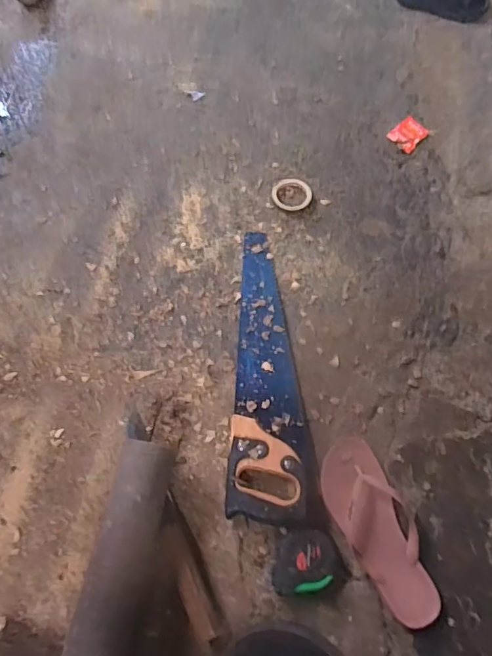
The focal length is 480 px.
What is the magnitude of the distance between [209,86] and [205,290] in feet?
1.487

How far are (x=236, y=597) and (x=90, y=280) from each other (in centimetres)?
52.5

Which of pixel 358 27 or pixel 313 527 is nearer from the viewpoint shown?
pixel 313 527

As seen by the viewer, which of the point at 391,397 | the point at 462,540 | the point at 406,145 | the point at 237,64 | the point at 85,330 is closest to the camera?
the point at 462,540

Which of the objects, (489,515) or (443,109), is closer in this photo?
(489,515)

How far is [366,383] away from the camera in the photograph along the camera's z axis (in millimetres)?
713

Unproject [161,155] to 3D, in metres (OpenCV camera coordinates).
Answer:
(-0.158, -0.322, 0.902)

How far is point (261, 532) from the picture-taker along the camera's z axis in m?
0.651

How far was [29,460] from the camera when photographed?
703mm

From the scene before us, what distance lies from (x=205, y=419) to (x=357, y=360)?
24.5cm

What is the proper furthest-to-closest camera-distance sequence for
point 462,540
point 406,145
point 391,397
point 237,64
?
point 237,64, point 406,145, point 391,397, point 462,540

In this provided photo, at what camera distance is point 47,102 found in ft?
3.136

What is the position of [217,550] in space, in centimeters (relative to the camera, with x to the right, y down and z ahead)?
(-3.8, 29.3, 63.6)

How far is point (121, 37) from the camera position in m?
1.017

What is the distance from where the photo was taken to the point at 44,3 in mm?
1058

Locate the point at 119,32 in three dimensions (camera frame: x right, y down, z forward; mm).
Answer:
(-268, -626, 1022)

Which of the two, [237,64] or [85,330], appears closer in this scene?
[85,330]

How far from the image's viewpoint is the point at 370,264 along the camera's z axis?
79.5cm

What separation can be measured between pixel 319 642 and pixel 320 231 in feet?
1.976

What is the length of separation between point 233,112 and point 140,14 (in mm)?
346

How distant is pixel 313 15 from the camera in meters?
1.017

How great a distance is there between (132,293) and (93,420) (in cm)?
21.4

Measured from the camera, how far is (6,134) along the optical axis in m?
0.928
